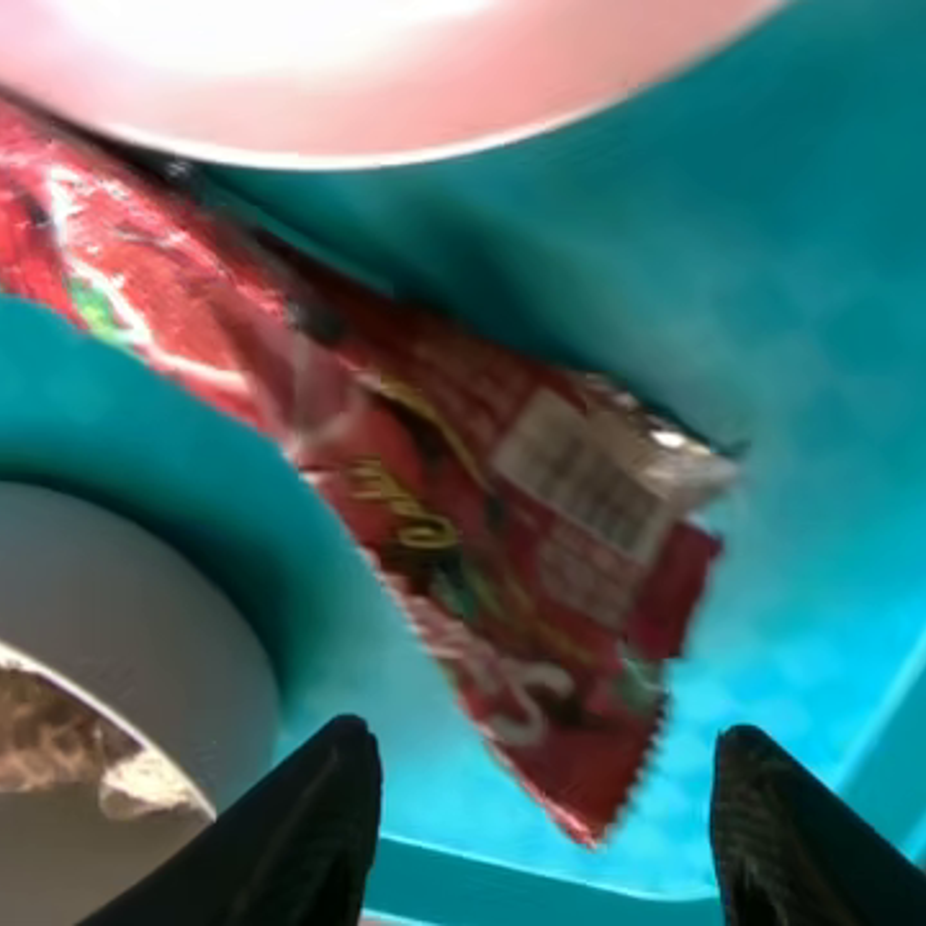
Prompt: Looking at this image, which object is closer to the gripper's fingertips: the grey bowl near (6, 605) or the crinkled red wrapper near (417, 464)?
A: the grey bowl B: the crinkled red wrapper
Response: B: the crinkled red wrapper

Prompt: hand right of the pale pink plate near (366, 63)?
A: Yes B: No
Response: A: Yes

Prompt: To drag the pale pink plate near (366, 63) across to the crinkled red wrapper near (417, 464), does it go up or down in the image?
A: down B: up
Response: A: down

